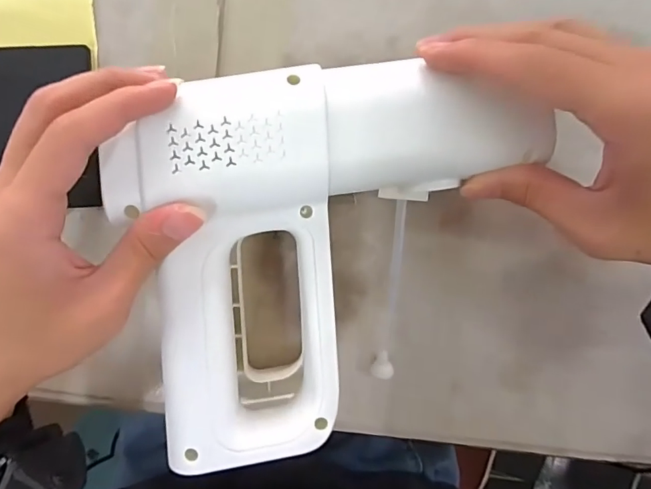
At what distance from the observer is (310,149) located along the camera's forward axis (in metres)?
0.21

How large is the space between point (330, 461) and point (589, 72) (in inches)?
13.89

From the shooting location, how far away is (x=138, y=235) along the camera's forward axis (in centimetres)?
20.2

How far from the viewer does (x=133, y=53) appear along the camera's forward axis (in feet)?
0.94

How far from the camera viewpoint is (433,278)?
324 millimetres

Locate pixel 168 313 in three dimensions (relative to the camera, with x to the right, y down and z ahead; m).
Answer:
(-0.075, 0.033, 0.223)

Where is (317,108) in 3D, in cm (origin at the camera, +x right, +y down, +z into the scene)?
(-0.4, -6.0, 21.2)

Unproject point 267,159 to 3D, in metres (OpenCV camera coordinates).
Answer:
(-0.026, -0.038, 0.209)

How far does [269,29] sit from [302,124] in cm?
12.5

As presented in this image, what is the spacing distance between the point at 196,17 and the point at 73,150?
6.06 inches

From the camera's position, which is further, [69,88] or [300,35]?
[300,35]

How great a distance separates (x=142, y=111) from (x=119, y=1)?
14.1 cm

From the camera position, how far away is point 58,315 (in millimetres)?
190

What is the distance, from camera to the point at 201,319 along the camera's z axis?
22.1 cm

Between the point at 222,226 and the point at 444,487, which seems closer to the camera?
the point at 222,226

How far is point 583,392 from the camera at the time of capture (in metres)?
0.34

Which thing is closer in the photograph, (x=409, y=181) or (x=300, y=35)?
(x=409, y=181)

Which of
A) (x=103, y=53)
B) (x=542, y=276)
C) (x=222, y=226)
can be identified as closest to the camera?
(x=222, y=226)

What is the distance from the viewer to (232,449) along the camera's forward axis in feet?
0.74

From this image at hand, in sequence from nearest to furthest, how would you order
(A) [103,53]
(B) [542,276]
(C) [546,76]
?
(C) [546,76]
(A) [103,53]
(B) [542,276]

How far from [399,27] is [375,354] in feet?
0.68

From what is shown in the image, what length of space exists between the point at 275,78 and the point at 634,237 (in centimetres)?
16.4

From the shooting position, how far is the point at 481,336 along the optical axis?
0.33 m
